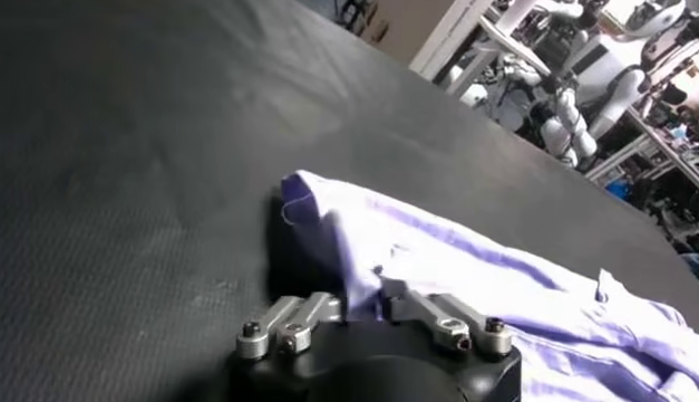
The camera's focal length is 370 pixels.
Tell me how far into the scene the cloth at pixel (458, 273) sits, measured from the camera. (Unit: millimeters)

~293 millimeters

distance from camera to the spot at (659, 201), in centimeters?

~393.9 centimeters

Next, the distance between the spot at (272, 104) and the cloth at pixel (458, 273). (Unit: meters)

~0.208 meters

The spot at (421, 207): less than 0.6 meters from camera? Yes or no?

yes

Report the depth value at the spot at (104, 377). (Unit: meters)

~0.141 meters

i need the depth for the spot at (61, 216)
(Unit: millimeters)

~168 millimeters

